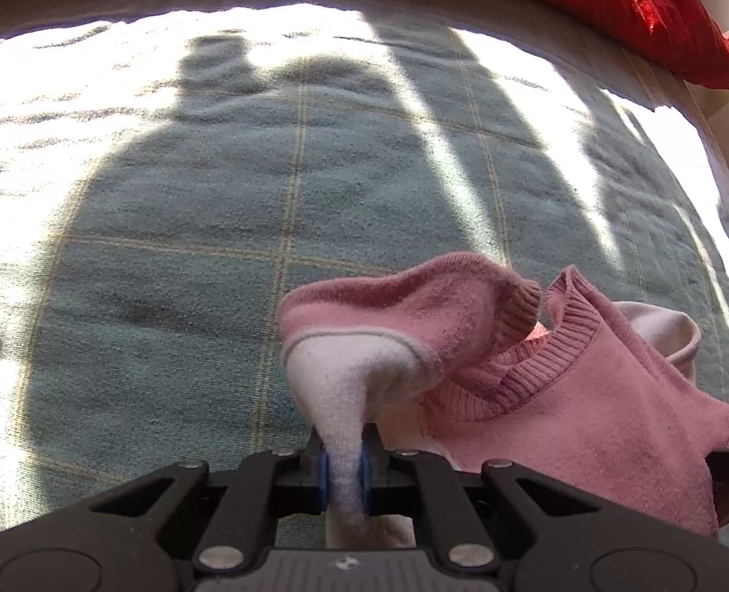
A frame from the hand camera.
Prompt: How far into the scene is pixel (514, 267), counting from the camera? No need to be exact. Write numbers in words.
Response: Thirty centimetres.

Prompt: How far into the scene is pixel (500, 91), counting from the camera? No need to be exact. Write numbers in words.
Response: Thirty-eight centimetres.

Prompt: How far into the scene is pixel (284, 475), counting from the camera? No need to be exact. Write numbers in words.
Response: Nine centimetres.

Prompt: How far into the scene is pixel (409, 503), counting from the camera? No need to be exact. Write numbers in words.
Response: Nine centimetres.

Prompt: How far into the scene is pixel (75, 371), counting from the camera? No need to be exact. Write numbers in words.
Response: Twenty-one centimetres.

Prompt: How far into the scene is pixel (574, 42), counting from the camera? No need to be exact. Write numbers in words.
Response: Forty-nine centimetres.

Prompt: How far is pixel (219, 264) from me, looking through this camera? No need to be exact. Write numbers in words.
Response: Twenty-five centimetres.

